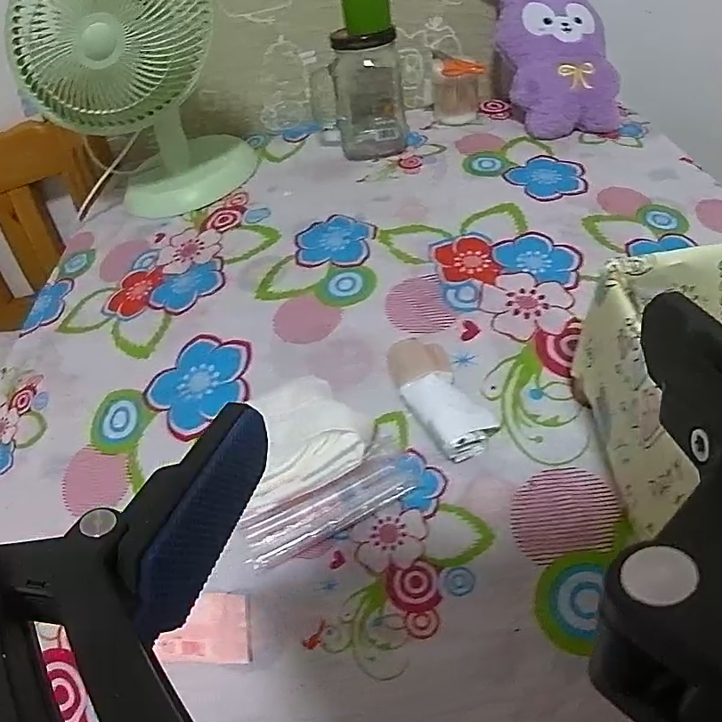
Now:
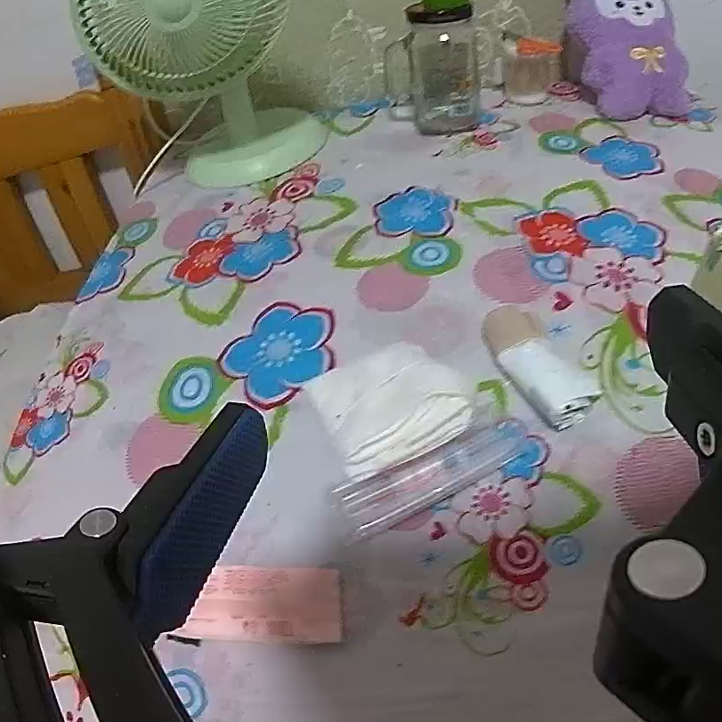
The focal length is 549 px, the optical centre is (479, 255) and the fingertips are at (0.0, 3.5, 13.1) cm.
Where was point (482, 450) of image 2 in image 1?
[380, 482]
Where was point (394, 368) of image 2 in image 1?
[294, 403]
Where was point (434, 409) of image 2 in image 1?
[327, 445]
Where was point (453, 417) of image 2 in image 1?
[346, 453]
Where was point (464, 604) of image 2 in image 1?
[360, 631]
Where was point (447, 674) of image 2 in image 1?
[345, 696]
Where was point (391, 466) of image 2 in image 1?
[289, 498]
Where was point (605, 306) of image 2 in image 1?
[513, 335]
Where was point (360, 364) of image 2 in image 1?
[269, 397]
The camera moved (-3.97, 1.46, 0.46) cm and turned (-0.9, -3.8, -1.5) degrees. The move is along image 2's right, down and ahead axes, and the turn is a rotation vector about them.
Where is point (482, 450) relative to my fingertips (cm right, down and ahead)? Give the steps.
Match in image 1: (380, 482)
Lens distortion: too large to triangulate
Depth by eye: about 25.8 cm
Right of the camera: about 0.2 cm
Down from the camera: about 9.6 cm
Offset = (right, down, depth) - fingertips = (0.2, 9.6, 25.8) - (0.0, 3.5, 13.1) = (0.2, 6.1, 12.7) cm
If I closed now, would that point be between the fingertips? no
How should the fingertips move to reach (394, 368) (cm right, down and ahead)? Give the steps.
Match in image 1: (294, 403)
Lens distortion: too large to triangulate
Depth by eye: about 28.7 cm
Right of the camera = (x - centre x) * depth / focal length = (394 - 479) * 28.7 / 549 = -4.4 cm
Down from the camera = (y - centre y) * depth / focal length = (368 - 255) * 28.7 / 549 = 5.9 cm
Offset = (right, down, depth) - fingertips = (-4.4, 5.9, 28.7) - (0.0, 3.5, 13.1) = (-4.4, 2.4, 15.6) cm
If I closed now, would that point be between the fingertips? no
